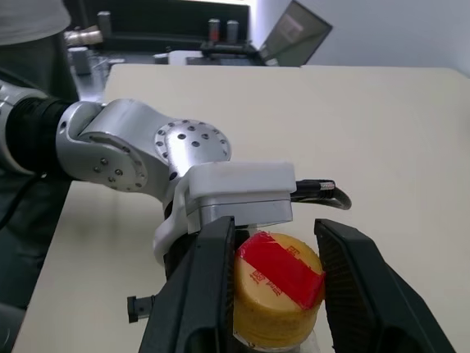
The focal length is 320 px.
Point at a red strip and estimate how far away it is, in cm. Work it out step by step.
Pixel: (262, 252)
Opposite edges: (250, 238), (317, 294)
Span in pixels = sqrt((317 - 250)^2 + (294 - 238)^2) = 87 px
True span ≈ 2.3 cm
Depth = focal length * true span / span in pixels = 320 * 2.3 / 87 = 8.5 cm
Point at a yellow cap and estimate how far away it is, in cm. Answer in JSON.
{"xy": [269, 320], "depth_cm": 8.1}
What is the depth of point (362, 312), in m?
0.07
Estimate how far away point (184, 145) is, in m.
0.22
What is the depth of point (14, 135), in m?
0.24
